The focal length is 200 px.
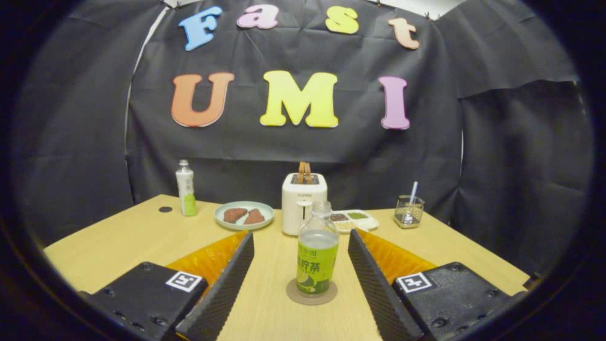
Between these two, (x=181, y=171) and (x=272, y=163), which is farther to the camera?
(x=272, y=163)

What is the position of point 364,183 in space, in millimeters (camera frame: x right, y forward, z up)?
(268, 835, -71)

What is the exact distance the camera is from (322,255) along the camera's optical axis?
0.250 metres

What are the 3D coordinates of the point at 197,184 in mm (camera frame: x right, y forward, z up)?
(-458, 763, -78)

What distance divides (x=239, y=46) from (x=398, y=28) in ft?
2.903

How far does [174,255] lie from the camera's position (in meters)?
0.337

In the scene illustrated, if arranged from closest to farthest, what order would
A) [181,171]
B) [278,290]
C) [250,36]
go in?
[278,290] → [181,171] → [250,36]

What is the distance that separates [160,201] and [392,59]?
1.313 metres

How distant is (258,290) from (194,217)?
1.290 ft

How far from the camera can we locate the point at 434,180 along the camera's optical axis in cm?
84.7

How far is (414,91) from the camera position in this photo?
77.6cm

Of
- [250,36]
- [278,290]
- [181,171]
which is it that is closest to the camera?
[278,290]

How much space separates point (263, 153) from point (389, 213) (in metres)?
0.566

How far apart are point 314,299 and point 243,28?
117.2 centimetres

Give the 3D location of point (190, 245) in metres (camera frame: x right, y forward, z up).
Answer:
(-0.280, 0.398, -0.222)

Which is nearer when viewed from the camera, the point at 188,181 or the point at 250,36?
the point at 188,181

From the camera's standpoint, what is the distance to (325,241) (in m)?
0.249

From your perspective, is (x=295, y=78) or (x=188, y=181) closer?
(x=188, y=181)

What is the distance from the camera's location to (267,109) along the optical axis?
2.511 feet

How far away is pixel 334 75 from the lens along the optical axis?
2.520ft

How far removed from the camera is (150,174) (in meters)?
0.708

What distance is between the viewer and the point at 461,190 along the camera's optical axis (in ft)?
2.660

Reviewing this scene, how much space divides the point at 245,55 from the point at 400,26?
2.965 ft
